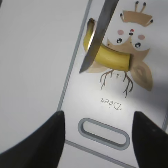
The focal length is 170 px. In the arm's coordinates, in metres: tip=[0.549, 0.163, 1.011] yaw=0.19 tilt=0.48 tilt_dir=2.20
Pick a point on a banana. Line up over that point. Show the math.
Banana: at (113, 60)
Spot straight below the gripper: (121, 103)
Gap right in the picture ≈ -0.010 m
Gap up in the picture ≈ 0.079 m
Picture right, in the arm's axes = (cos(yaw), sin(yaw)) = (cos(0.19), sin(0.19)) = (0.982, 0.189)
Picture up, in the arm's axes = (-sin(yaw), cos(yaw)) = (-0.189, 0.982)
Move = gap right * picture right + gap up * picture up = -0.010 * (0.982, 0.189) + 0.079 * (-0.189, 0.982) = (-0.025, 0.076) m
Target = tip + move = (0.549, 0.163) + (-0.025, 0.076) = (0.524, 0.239) m
Length of the move = sqrt((-0.025)^2 + 0.076^2) = 0.080 m
Lined up already (within 0.02 m)? 0.080 >= 0.02, so no
